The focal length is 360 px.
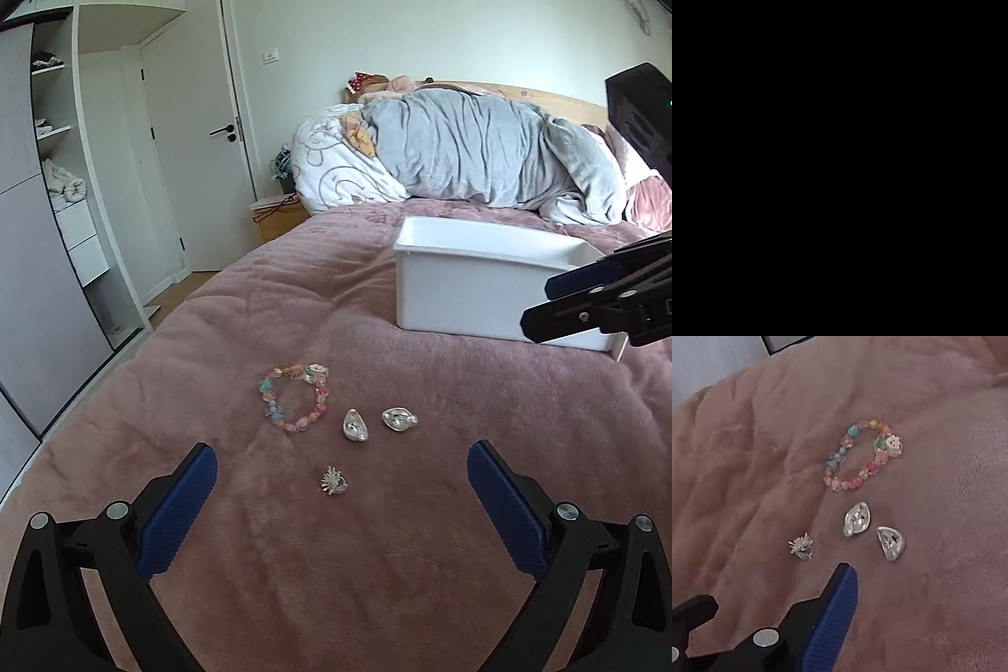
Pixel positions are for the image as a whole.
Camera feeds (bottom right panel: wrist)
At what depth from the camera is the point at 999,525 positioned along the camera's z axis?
236mm

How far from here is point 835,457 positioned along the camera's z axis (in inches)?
13.01

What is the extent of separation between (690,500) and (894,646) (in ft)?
0.84

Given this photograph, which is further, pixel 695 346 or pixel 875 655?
pixel 695 346

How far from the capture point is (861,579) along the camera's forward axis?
10.11 inches

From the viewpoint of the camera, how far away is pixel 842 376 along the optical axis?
37.3 cm

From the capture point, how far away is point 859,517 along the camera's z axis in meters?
0.28

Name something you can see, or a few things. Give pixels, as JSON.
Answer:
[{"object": "pastel bead bracelet", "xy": [863, 461]}]

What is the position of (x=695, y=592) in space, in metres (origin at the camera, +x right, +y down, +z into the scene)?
(-0.135, 0.080, 0.298)

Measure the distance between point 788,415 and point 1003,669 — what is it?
0.31 meters

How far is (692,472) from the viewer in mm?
376

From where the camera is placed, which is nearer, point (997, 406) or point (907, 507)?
point (907, 507)

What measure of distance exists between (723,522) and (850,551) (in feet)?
0.44

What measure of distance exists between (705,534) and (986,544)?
253 mm

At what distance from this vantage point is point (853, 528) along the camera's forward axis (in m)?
0.28

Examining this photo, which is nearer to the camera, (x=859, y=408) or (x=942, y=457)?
(x=942, y=457)

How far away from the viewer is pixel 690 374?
4.759 feet

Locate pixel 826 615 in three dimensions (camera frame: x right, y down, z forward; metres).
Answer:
(-0.005, 0.030, 0.096)
